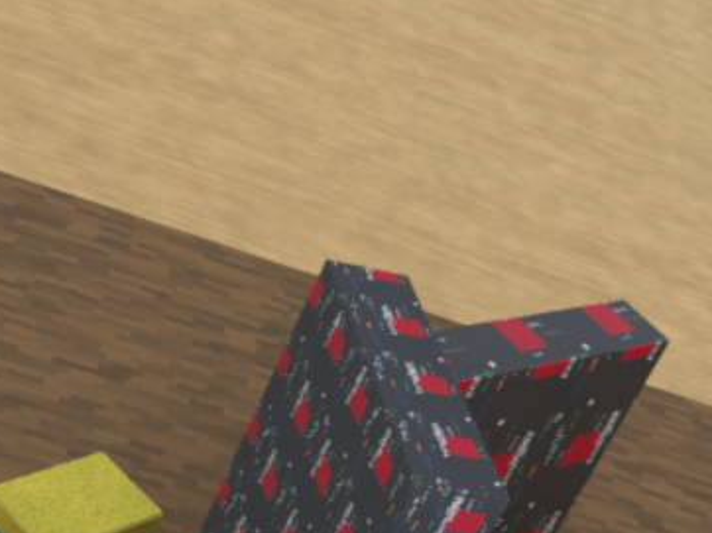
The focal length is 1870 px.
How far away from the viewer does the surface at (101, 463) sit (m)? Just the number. 1.31
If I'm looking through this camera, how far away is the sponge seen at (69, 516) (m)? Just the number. 1.25
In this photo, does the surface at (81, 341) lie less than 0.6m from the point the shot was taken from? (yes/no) No.
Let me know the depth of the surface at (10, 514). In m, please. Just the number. 1.23
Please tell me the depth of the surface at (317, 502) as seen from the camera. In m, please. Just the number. 1.08
